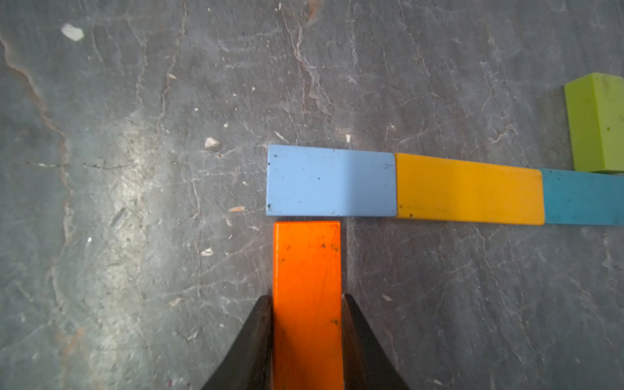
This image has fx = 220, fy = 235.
Q: Give the vertical distance between the gripper's pointing direction and the orange block @ (306, 242) in the hand-mounted camera view.
A: 1.1 inches up
Q: Vertical misalignment, gripper frame, to the blue block @ (321, 182): how much and which way?
A: 1.9 inches up
Q: In gripper terms, how much left/right and up/down until the tool tip points at the yellow block @ (445, 190)?
A: 2.7 inches right; 1.5 inches up
